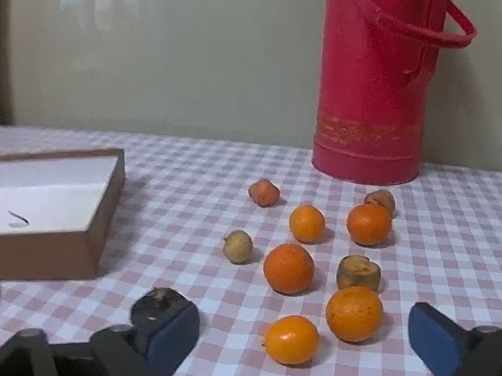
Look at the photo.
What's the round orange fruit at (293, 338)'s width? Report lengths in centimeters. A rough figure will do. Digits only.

3

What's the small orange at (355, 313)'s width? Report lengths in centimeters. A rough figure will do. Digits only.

3

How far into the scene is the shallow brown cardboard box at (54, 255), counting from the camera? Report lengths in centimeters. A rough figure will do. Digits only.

27

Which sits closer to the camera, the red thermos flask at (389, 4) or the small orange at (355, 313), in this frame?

small orange

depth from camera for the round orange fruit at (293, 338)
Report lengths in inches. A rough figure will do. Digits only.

9

